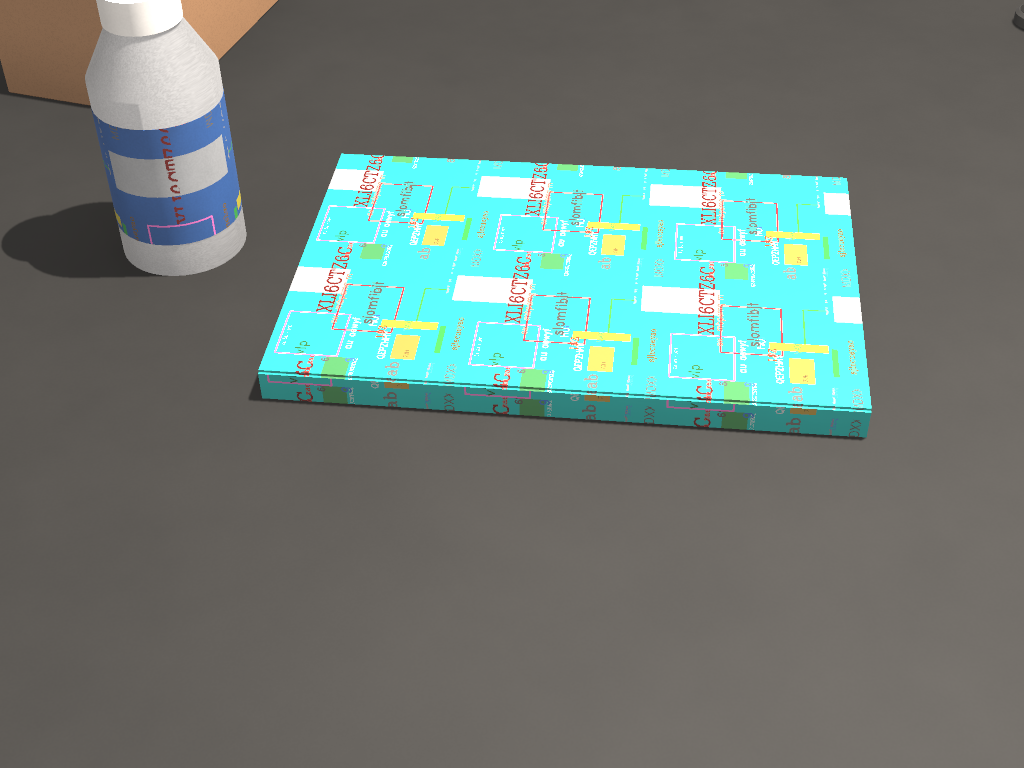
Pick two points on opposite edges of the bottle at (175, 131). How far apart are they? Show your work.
Real size ≈ 4.9 cm
Endpoints: (99, 144), (228, 123)
Apparent size = √((228 − 99)² + (144 − 123)²) = 131 px
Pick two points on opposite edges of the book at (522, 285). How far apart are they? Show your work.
Real size ≈ 21.5 cm
Endpoints: (296, 271), (860, 308)
Apparent size = √((860 − 296)² + (308 − 271)²) = 565 px
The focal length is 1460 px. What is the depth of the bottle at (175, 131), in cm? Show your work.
Distance from the camera = focal length × real size / apparent size = 1460 × 4.9 / 131 = 54.6 cm
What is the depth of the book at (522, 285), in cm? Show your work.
Distance from the camera = focal length × real size / apparent size = 1460 × 21.5 / 565 = 55.6 cm
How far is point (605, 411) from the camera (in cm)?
51.6
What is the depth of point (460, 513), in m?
0.48
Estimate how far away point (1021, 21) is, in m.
0.73
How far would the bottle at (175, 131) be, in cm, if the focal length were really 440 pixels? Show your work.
Distance from the camera = focal length × real size / apparent size = 440 × 4.9 / 131 = 16.5 cm
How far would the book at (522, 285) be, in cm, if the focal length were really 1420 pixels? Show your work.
Distance from the camera = focal length × real size / apparent size = 1420 × 21.5 / 565 = 54.0 cm
